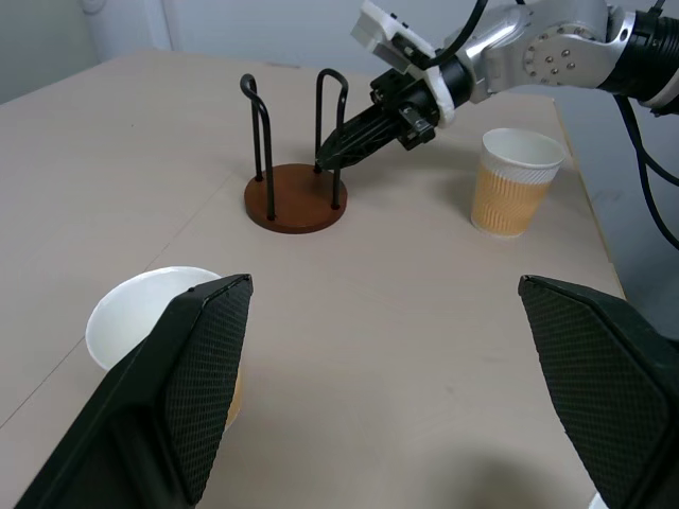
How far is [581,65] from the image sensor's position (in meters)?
0.314

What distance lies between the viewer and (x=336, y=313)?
32.0cm

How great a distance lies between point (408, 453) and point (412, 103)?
257 millimetres

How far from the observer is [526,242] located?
0.383m

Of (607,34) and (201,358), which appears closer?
(201,358)

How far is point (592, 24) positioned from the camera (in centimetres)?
29.7

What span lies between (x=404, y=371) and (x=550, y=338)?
0.202 metres

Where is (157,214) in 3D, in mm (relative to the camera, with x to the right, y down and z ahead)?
(-179, -40, 408)

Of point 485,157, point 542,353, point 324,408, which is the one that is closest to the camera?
point 542,353

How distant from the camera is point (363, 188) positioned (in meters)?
0.442

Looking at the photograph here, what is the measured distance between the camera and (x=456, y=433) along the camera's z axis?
0.827 feet

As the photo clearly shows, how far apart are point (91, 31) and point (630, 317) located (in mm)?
1183

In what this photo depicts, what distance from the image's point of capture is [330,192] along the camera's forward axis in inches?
16.79

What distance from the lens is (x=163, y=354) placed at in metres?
0.065

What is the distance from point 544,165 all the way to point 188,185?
1.135ft

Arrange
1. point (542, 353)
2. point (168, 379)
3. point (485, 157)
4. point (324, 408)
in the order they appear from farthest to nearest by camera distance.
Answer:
point (485, 157) → point (324, 408) → point (542, 353) → point (168, 379)

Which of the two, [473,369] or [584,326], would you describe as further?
[473,369]

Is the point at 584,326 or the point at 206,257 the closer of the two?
the point at 584,326

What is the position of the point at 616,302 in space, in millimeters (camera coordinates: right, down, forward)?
(51, 9, 76)

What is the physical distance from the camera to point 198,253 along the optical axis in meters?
0.367

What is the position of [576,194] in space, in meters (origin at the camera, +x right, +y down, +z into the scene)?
(0.255, -0.066, 0.447)

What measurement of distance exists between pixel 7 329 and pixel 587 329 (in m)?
0.379
